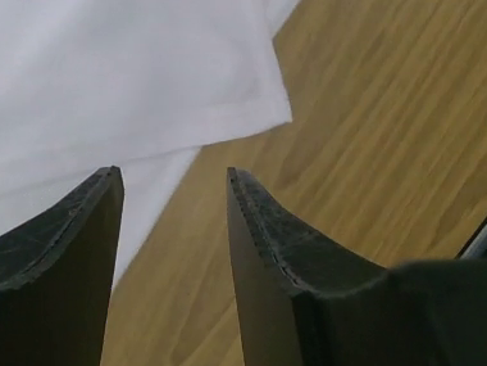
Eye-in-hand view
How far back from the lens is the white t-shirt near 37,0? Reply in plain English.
Along the camera's viewing axis, the white t-shirt near 37,0 is 211 millimeters out.
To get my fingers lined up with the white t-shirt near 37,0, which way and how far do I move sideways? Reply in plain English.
The left/right displacement of the white t-shirt near 37,0 relative to the tool tip is 59 millimeters left.
